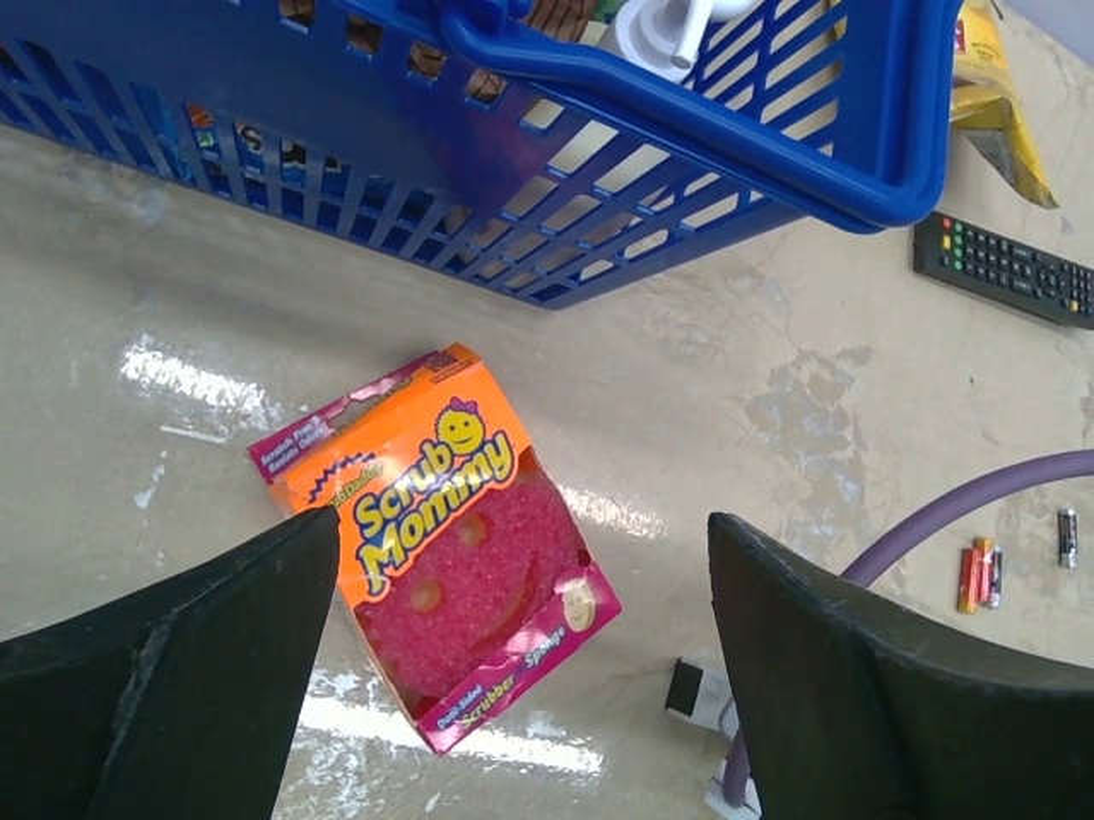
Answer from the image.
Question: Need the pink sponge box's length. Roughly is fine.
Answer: 15 cm

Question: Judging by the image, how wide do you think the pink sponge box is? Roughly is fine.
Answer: 10 cm

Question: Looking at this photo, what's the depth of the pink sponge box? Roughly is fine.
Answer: 28 cm

